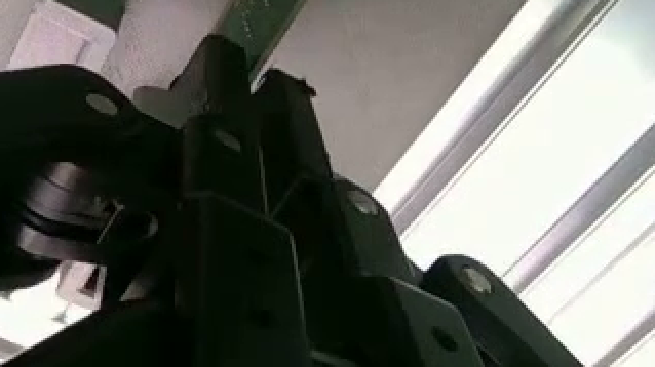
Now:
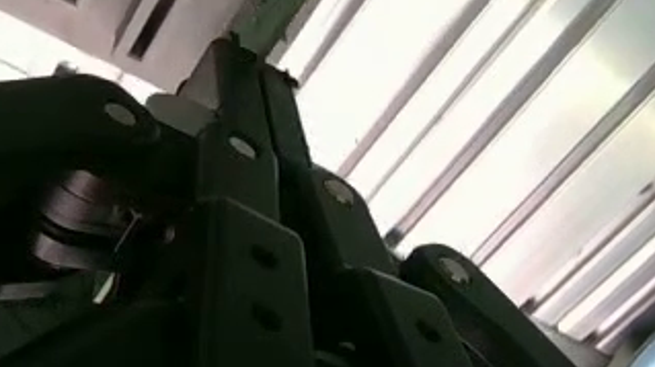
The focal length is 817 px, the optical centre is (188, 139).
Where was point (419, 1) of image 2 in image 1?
[515, 182]
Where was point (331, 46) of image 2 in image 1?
hidden
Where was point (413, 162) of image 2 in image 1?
out of view
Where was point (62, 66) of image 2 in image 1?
out of view
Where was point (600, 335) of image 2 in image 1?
out of view
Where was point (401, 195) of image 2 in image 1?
out of view
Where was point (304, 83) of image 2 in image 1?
hidden
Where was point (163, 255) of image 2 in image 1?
on the gripper
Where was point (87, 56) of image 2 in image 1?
hidden
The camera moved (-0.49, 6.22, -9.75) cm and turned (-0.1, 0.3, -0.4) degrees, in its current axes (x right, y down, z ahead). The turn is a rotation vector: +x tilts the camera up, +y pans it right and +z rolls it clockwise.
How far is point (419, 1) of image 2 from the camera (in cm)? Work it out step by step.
Same point in image 1: (515, 182)
Lens distortion: small
Without the rotation = (515, 182) rotated by (0.1, -0.3, 0.4) degrees = (510, 183)
Disparity in y = 183 - 1 = 182 px
Pixels from centre = 183 - 139 = 44 px
Depth = (focal length * move down - pixels from centre * move ahead) / disparity = (817 * 6.22 - 44 * (-9.75)) / 182 = (5081.74 - (-429)) / 182 = 5510.74 / 182 = 30.3 cm
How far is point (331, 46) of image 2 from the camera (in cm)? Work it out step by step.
Same point in image 1: hidden, so can't triangulate
Depth: about 31.1 cm
